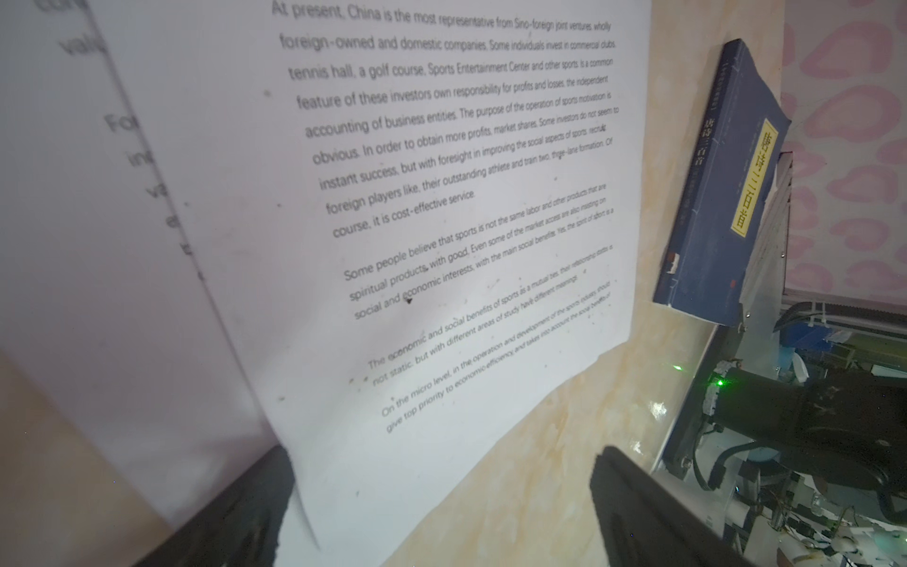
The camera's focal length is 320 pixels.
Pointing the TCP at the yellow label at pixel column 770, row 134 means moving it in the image up.
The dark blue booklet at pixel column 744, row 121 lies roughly 33.0 cm from the fingertips.
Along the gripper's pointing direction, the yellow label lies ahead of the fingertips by 23.7 cm.
